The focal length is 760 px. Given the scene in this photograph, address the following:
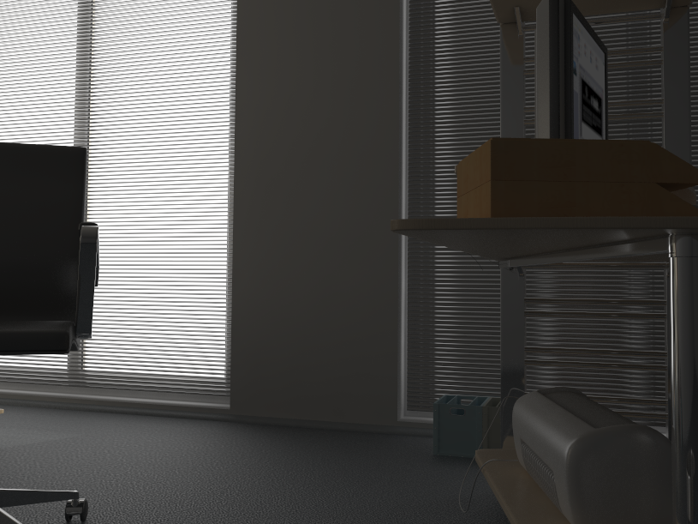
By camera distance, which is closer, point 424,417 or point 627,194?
point 627,194

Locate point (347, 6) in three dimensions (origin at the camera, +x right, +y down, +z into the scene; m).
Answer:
(-0.01, -1.16, 3.43)

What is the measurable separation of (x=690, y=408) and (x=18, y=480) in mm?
2135

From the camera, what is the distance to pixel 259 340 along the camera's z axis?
3.51 metres

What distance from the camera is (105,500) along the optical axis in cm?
224

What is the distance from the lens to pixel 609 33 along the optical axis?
316 cm

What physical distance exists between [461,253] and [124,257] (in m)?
1.69

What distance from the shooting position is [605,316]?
2284 mm

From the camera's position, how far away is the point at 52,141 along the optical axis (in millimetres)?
4003

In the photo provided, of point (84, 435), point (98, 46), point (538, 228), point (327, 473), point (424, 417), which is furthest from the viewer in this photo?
point (98, 46)

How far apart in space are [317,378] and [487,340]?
0.77 metres

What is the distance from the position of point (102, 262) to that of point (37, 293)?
6.37ft

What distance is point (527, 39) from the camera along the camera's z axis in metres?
3.26

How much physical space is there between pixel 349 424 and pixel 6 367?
6.73 feet

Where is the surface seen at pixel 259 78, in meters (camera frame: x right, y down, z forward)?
(-0.42, -0.86, 3.55)

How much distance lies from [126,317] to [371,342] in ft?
4.25

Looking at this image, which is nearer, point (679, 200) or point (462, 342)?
point (679, 200)

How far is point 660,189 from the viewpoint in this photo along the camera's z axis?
106 cm

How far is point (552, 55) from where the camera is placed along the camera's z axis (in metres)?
1.69

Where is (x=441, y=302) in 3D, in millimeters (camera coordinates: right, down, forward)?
(404, 176, 3340)

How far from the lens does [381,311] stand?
11.0 ft

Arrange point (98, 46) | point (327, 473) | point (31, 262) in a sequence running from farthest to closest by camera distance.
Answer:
point (98, 46)
point (327, 473)
point (31, 262)

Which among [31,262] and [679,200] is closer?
[679,200]
